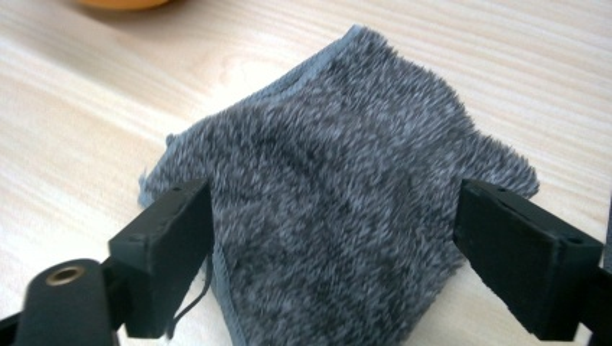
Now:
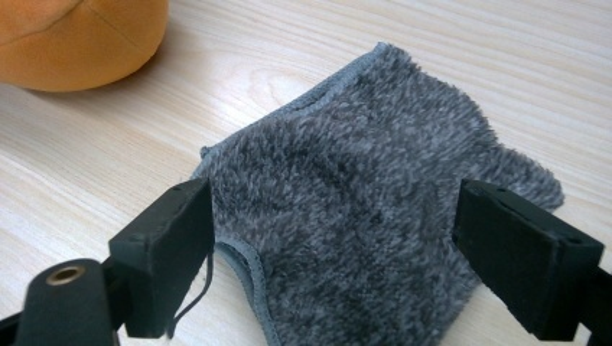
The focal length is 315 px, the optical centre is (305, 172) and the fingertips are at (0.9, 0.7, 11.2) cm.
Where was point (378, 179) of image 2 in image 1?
[347, 167]
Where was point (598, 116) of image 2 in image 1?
[577, 102]
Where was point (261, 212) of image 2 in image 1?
[229, 203]
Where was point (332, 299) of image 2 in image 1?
[300, 291]
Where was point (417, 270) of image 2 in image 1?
[387, 261]
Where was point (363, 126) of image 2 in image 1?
[334, 112]
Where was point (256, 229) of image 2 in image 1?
[221, 221]
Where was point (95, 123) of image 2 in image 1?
[58, 111]
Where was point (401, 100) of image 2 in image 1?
[376, 85]
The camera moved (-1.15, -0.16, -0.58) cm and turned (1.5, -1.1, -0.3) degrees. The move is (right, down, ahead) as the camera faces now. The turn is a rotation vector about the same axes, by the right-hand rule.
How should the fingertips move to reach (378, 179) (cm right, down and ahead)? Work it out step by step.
Same point in image 1: (347, 167)
Lens distortion: small
Without the rotation = (347, 167) rotated by (-1.5, 1.1, 0.3) degrees = (353, 175)
Disparity in x = 353 - 378 = -25 px
Pixels from centre = 353 - 305 = 48 px
Depth = (focal length · move right - pixels from centre · move ahead) / disparity = (315 · (-1.15) - 48 · (-0.58)) / (-25) = (-362.25 - (-27.84)) / (-25) = -334.41 / (-25) = 13.4 cm
Right of the camera = (x - centre x) · depth / focal length = (378 - 305) · 13.4 / 315 = 3.1 cm
Down from the camera = (y - centre y) · depth / focal length = (179 - 172) · 13.4 / 315 = 0.3 cm
From the fingertips = (right, down, depth) - fingertips = (3.1, 0.3, 13.4) - (0.9, 0.7, 11.2) = (2.2, -0.4, 2.2) cm
Between the fingers? no
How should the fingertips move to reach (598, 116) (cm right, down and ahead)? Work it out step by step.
Same point in image 1: (577, 102)
Lens distortion: small
Without the rotation = (577, 102) rotated by (-1.5, 1.1, 0.3) degrees = (587, 111)
Disparity in x = 587 - 598 = -11 px
Pixels from centre = 587 - 305 = 282 px
Depth = (focal length · move right - pixels from centre · move ahead) / disparity = (315 · (-1.15) - 282 · (-0.58)) / (-11) = (-362.25 - (-163.56)) / (-11) = -198.69 / (-11) = 18.1 cm
Right of the camera ≈ 17.0 cm
Down from the camera ≈ -3.3 cm
From the fingertips = (right, down, depth) - fingertips = (17.0, -3.3, 18.1) - (0.9, 0.7, 11.2) = (16.1, -4.0, 6.9) cm
Between the fingers? no
